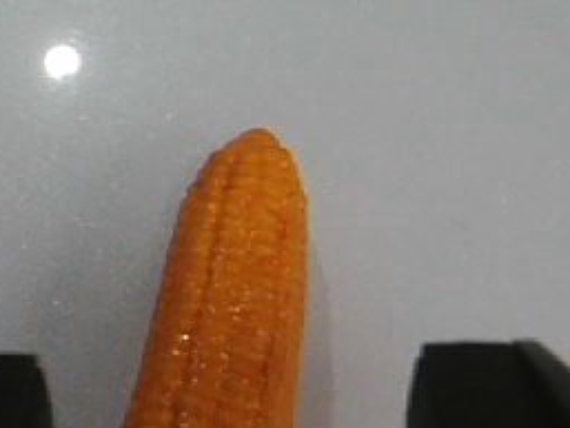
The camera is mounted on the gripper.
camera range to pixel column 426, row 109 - 36.1cm
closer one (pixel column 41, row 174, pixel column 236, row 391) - pixel column 236, row 391
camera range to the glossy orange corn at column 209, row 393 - 27.1cm
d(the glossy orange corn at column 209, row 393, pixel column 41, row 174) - 11.2cm
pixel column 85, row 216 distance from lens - 34.3cm
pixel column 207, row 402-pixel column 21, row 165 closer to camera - pixel column 207, row 402
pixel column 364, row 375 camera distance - 32.7cm
